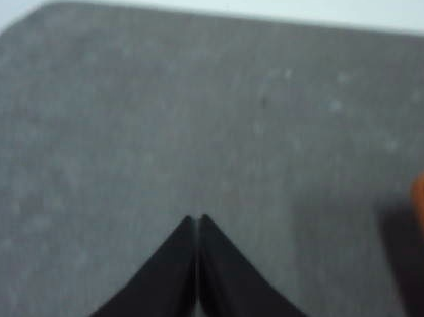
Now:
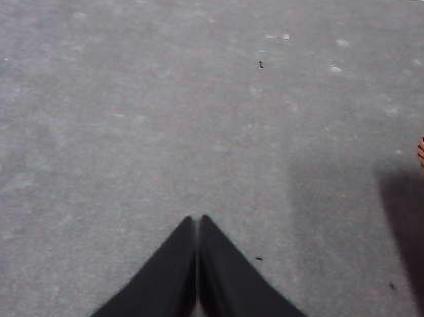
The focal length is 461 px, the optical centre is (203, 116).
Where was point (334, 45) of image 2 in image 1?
[334, 81]
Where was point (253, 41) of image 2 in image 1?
[257, 78]
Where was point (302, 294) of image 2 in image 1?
out of view
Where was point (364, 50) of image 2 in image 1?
[364, 85]
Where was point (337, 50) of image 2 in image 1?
[337, 86]
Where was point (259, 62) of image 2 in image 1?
[263, 100]
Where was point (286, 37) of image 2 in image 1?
[288, 74]
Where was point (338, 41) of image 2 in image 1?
[338, 77]
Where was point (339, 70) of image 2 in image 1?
[339, 106]
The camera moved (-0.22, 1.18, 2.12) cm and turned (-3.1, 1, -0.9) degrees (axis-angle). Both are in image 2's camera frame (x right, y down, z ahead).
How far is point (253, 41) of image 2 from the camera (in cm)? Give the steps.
Same point in image 1: (257, 78)
Lens distortion: small
With the camera's turn undone = (257, 78) rotated by (3.1, -1, 0.9) degrees = (250, 54)
Parallax in y = 54 - 41 = 13 px
Pixels from centre = 54 - 116 = -62 px
Depth = (focal length * move down - pixels from centre * move ahead) / parallax = (461 * 1.18 - (-62) * 2.12) / 13 = (543.98 - (-131.44)) / 13 = 675.42 / 13 = 52.0 cm
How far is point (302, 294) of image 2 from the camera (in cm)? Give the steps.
Same point in image 1: out of view, so can't triangulate
Depth by eye ~ 25.1 cm
